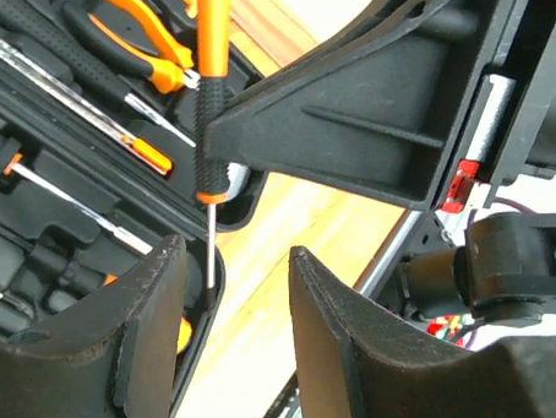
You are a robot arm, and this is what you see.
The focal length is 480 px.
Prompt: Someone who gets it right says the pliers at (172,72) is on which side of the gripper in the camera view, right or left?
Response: left

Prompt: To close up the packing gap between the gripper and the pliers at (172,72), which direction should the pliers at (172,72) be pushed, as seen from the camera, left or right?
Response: right

